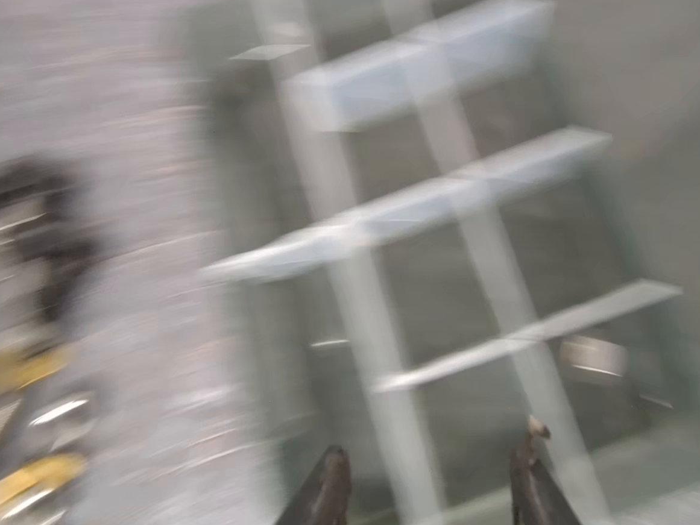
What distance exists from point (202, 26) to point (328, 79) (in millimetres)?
149

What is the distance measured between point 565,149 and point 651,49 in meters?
0.118

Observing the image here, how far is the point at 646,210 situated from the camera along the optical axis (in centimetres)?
20.7

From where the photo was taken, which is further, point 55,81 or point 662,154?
point 55,81

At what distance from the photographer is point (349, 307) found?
241 mm

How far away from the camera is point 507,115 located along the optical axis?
0.231 meters

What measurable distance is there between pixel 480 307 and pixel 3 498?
272 millimetres

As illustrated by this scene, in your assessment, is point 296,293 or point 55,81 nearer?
point 296,293

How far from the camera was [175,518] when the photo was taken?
0.252 meters

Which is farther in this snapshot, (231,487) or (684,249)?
(231,487)

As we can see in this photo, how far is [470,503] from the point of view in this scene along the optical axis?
0.208 m

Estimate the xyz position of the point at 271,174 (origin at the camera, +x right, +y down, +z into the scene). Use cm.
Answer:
(-4.6, -5.3, 26.8)

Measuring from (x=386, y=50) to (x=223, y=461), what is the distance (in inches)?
8.86

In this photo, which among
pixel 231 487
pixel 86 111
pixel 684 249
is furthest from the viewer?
pixel 86 111

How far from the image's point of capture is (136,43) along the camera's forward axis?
1.028ft

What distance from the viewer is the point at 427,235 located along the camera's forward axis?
0.763 ft

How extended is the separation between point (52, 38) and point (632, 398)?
44.2cm

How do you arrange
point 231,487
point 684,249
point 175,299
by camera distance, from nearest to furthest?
point 684,249, point 231,487, point 175,299

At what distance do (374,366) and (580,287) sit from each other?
0.121 metres

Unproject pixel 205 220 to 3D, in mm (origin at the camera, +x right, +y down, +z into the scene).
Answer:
(-87, -26, 277)

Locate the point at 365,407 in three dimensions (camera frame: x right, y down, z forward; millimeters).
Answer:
(11, 74, 231)

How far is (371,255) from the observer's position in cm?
24.0

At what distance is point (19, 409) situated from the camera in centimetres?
28.6
